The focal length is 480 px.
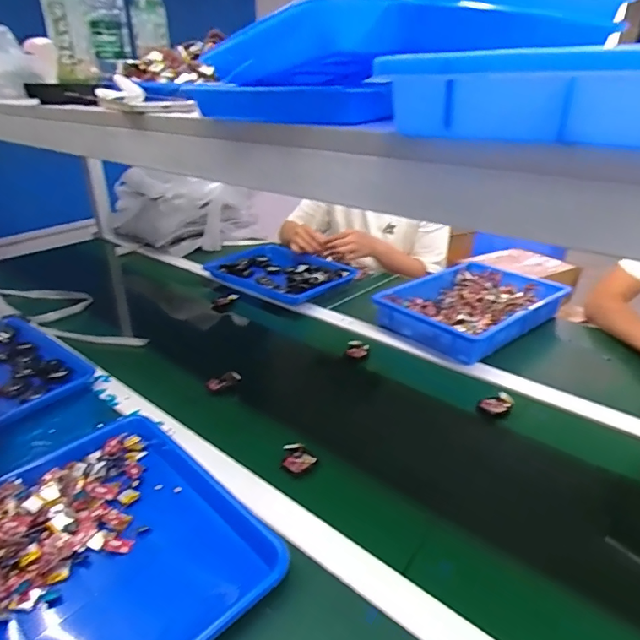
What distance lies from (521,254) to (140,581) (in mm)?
2417

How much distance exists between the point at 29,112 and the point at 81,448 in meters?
0.454

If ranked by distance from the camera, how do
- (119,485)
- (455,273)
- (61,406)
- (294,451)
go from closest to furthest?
(119,485) → (294,451) → (61,406) → (455,273)

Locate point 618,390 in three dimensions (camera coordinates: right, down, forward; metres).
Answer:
(0.515, 0.122, 0.823)

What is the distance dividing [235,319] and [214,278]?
364 millimetres

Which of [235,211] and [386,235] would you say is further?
[235,211]

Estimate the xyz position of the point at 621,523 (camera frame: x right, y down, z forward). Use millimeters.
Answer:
(566, 382, 893)

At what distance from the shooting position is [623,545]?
0.886 metres

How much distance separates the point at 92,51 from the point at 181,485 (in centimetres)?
64.0

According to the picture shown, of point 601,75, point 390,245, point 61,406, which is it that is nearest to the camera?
point 601,75

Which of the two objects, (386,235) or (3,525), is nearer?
(3,525)

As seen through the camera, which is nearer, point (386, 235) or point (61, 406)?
point (61, 406)

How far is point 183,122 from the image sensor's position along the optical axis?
43.7 cm

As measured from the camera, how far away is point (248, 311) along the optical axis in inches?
40.65

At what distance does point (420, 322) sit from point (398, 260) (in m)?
0.362

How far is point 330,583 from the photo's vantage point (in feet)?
1.572

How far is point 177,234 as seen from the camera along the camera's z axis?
1.311 meters

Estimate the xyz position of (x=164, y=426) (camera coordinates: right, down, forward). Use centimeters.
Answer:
(-21.8, 15.0, 66.7)

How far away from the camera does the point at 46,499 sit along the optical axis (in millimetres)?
525

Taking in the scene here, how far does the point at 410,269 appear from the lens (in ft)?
4.015

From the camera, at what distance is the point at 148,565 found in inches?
19.08

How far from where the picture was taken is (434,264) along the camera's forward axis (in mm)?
1231
